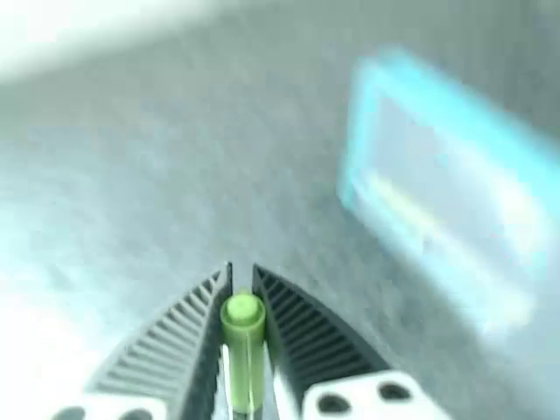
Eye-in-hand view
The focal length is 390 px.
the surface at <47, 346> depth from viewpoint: 30.8 cm
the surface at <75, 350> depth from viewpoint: 30.6 cm
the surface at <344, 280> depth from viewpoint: 30.3 cm
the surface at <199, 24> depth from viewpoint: 38.0 cm
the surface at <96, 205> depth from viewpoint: 34.0 cm
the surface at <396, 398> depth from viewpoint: 7.6 cm
